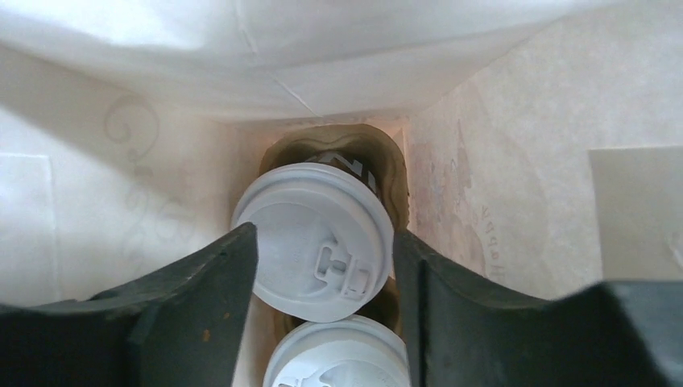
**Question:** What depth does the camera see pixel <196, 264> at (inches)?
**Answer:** 3.9

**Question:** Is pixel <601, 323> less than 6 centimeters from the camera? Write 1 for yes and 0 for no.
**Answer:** 1

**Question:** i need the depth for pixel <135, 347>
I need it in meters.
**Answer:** 0.062

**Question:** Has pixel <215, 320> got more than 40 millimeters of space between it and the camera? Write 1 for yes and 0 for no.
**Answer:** 1

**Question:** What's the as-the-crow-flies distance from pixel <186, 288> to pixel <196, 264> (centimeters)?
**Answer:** 1.7

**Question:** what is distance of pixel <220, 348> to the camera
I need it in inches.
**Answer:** 4.1

